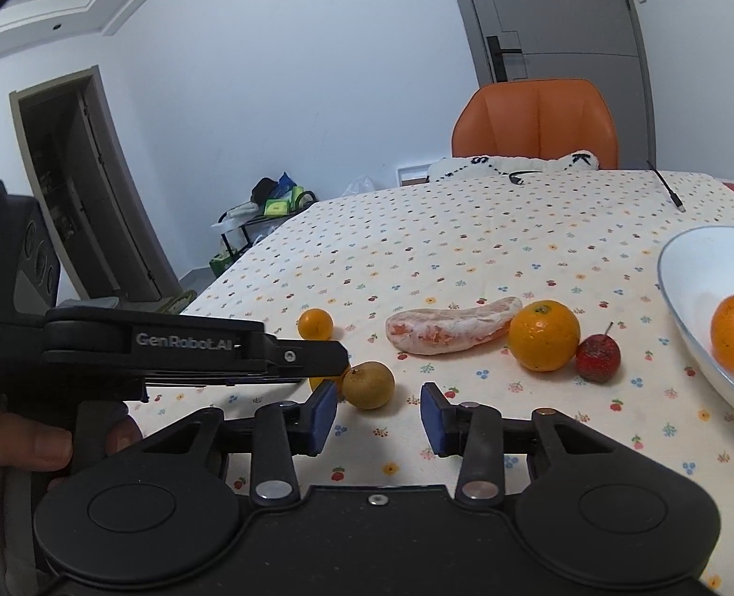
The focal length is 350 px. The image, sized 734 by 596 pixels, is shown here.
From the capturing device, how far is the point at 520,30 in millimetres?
1149

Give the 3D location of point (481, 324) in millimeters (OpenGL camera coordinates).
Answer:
(66, -15, -194)

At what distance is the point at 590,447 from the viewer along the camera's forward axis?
2.61 inches

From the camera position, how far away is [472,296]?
251mm

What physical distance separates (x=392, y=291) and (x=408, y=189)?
31.7 cm

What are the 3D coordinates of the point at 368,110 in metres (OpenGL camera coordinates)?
(0.000, 0.966, -1.632)

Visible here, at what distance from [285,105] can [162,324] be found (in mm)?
1992

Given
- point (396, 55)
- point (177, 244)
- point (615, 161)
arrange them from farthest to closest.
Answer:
point (177, 244), point (396, 55), point (615, 161)

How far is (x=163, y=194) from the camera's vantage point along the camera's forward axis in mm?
2322

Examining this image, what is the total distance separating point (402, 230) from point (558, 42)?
1562mm

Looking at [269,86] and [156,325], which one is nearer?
[156,325]

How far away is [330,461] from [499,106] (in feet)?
3.303

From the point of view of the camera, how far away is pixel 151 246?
2422mm

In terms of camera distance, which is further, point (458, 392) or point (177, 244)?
point (177, 244)

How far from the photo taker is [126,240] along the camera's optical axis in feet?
7.779

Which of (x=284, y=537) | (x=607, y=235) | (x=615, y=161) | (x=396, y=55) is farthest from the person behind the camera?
(x=396, y=55)

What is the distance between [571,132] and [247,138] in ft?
5.920

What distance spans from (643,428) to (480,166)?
837 mm

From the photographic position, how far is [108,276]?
258.7cm

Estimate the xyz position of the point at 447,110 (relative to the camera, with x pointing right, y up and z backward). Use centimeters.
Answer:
(38.8, 91.8, -151.8)

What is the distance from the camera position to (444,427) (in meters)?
0.093

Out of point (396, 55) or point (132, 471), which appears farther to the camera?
point (396, 55)

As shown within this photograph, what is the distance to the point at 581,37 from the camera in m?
1.056
